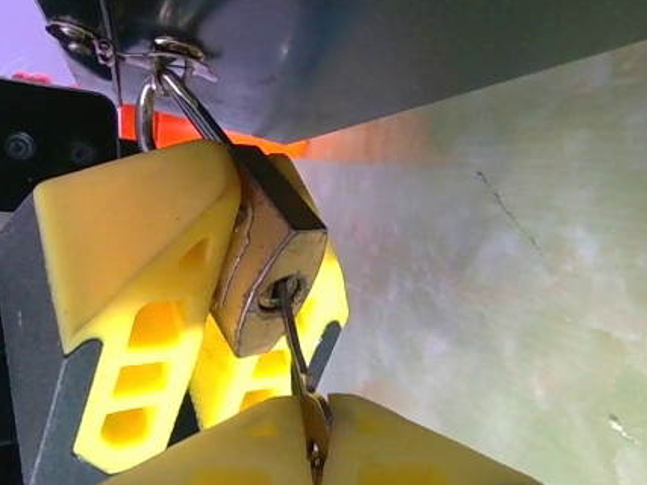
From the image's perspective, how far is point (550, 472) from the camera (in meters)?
0.154

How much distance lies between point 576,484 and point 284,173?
0.340 ft

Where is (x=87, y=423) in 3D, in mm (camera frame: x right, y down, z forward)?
(-41, 31, 104)

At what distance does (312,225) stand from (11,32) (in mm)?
728

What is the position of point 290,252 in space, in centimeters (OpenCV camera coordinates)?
(-0.5, 0.1, 9.4)

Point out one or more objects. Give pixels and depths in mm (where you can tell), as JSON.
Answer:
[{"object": "key", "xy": [297, 355]}, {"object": "padlock", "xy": [271, 249], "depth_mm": 94}]

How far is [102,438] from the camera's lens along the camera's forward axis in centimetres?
10.8

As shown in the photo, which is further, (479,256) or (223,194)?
(479,256)

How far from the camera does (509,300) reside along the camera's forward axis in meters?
0.168

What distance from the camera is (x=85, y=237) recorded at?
9.9 cm

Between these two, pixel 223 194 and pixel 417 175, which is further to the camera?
pixel 417 175

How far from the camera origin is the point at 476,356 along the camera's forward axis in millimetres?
185

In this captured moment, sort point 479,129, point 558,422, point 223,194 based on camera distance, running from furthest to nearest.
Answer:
point 479,129, point 558,422, point 223,194

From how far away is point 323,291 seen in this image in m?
0.120

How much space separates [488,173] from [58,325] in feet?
0.416

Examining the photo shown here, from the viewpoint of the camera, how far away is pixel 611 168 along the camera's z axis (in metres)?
0.131

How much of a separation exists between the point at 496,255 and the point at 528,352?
1.14 inches

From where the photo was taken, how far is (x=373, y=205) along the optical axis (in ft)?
0.850
